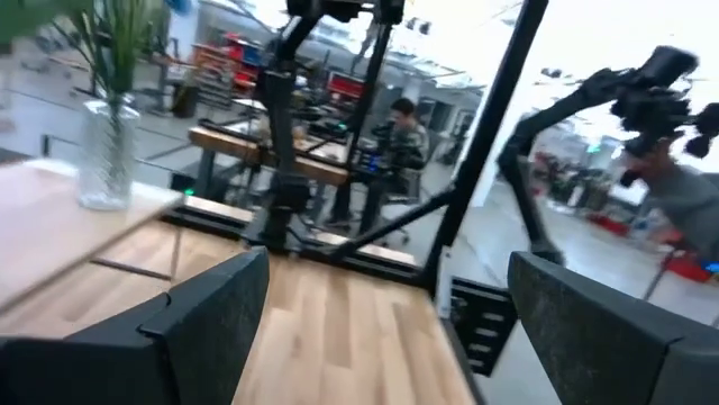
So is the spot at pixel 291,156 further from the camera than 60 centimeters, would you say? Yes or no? yes
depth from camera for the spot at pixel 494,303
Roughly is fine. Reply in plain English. The camera is 84 centimeters from the spot at pixel 494,303.
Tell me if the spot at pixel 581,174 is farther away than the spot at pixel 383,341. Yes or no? yes
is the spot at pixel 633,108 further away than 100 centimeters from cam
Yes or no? no
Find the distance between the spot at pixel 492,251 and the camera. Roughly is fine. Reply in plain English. 411 centimeters, roughly.
